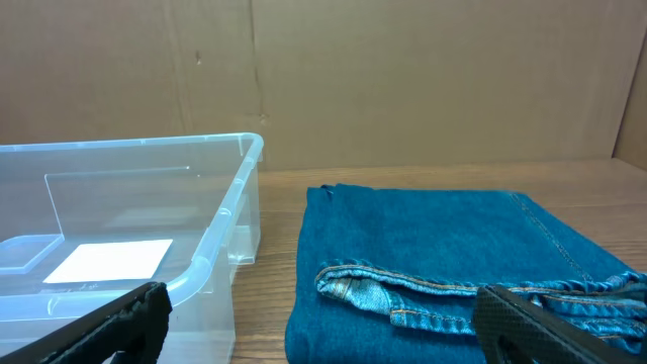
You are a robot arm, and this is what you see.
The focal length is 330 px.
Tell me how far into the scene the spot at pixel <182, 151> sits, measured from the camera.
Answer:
411 mm
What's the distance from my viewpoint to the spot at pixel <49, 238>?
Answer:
449 mm
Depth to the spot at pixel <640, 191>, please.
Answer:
511 mm
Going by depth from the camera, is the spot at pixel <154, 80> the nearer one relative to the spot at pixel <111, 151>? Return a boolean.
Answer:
false
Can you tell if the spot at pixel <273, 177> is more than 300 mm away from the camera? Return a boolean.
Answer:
true
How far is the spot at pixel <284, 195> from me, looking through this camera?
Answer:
549 mm
